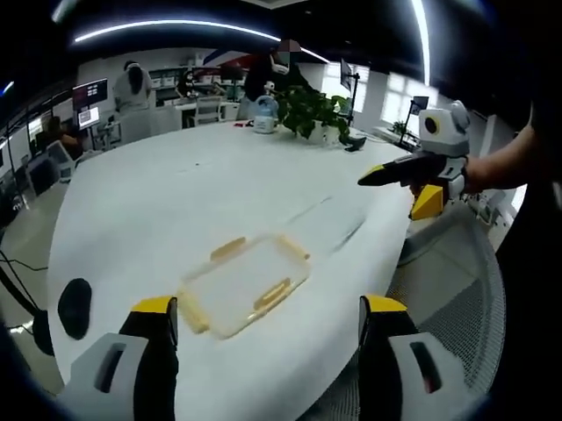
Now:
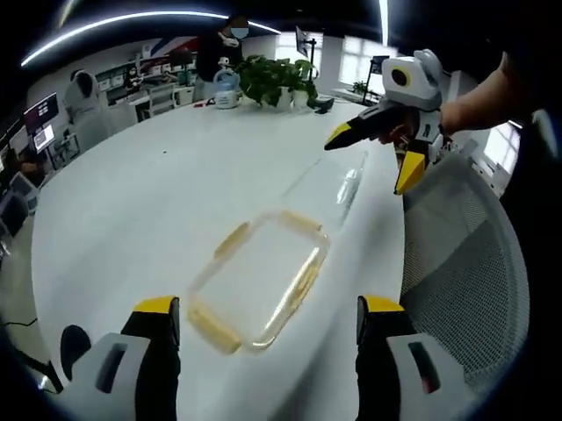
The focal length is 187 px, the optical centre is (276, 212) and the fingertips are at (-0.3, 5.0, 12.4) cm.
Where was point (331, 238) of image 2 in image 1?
[313, 267]
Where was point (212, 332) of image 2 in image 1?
[188, 312]
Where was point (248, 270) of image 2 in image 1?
[234, 275]
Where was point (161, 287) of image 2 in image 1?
[159, 273]
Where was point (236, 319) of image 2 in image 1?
[211, 309]
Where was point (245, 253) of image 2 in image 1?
[236, 261]
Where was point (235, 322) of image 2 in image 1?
[210, 311]
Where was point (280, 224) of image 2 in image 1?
[273, 246]
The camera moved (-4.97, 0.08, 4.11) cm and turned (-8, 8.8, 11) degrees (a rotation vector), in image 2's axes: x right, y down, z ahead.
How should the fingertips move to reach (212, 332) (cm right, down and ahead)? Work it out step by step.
Same point in image 1: (188, 312)
Lens distortion: significant, but it mostly cancels in the depth
With the camera's turn undone = (188, 312) rotated by (8, -8.8, -11) degrees = (177, 304)
Disparity in x = 177 - 212 = -35 px
Pixels from centre = 177 - 276 = -99 px
Depth = (focal length × move right - pixels from centre × move ahead) / disparity = (187 × (-4.97) - (-99) × 4.11) / (-35) = (-929.39 - (-406.89)) / (-35) = -522.5 / (-35) = 14.9 cm
Right of the camera ≈ -6.4 cm
Down from the camera ≈ 12.1 cm
From the fingertips = (right, down, depth) - fingertips = (-6.4, 12.1, 14.9) - (-0.3, 5.0, 12.4) = (-6.1, 7.1, 2.5) cm
Is that point where the fingertips would close? no
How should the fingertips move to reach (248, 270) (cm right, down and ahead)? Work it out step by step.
Same point in image 1: (234, 275)
Lens distortion: small
With the camera's turn undone = (234, 275) rotated by (8, -8.8, -11) degrees = (216, 259)
Disparity in x = 216 - 248 = -32 px
Pixels from centre = 216 - 276 = -60 px
Depth = (focal length × move right - pixels from centre × move ahead) / disparity = (187 × (-4.97) - (-60) × 4.11) / (-32) = (-929.39 - (-246.6)) / (-32) = -682.79 / (-32) = 21.3 cm
Right of the camera ≈ -3.2 cm
Down from the camera ≈ 7.0 cm
From the fingertips = (right, down, depth) - fingertips = (-3.2, 7.0, 21.3) - (-0.3, 5.0, 12.4) = (-2.9, 2.0, 8.9) cm
Is that point where the fingertips would close? no
